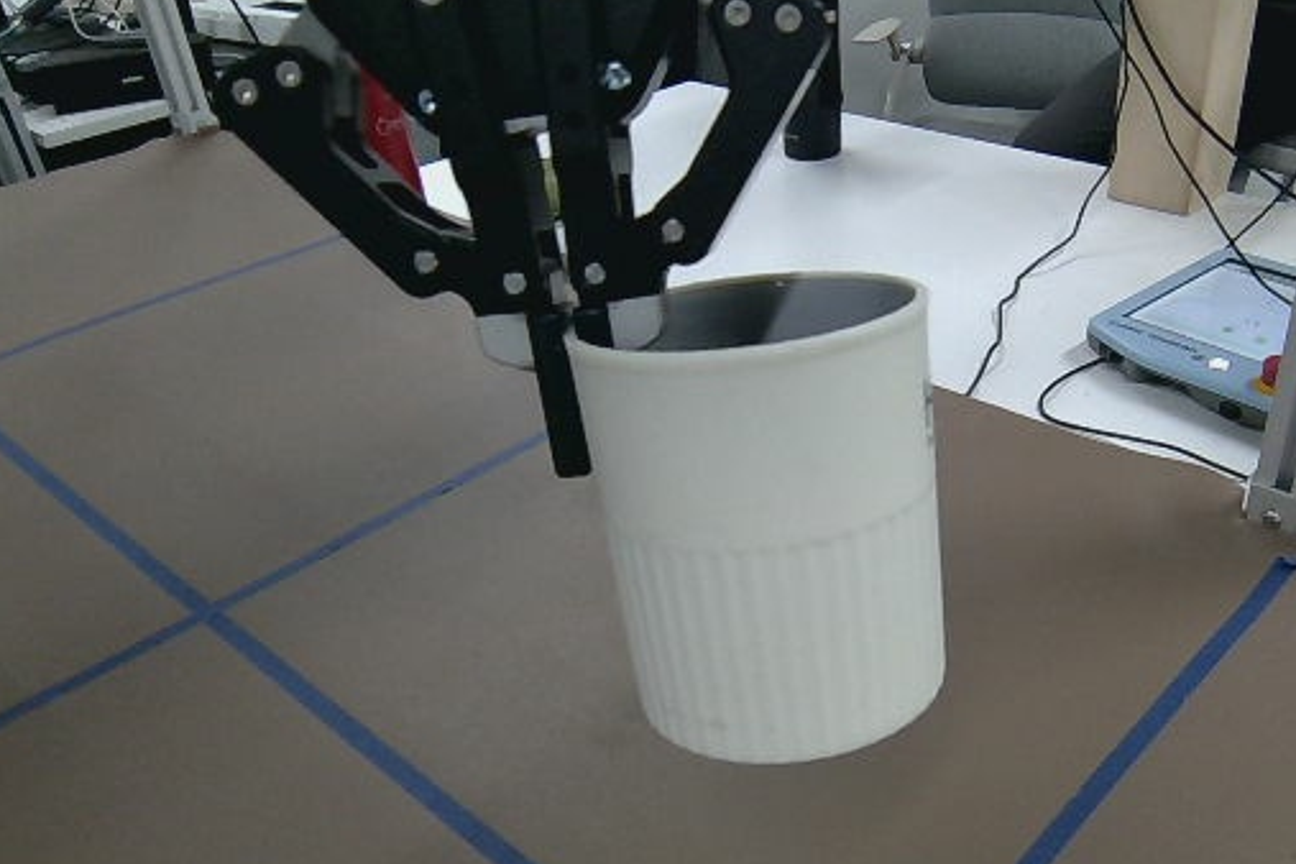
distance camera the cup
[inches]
11.1 inches.

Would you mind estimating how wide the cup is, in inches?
3.5 inches.

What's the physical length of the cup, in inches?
5.3 inches.

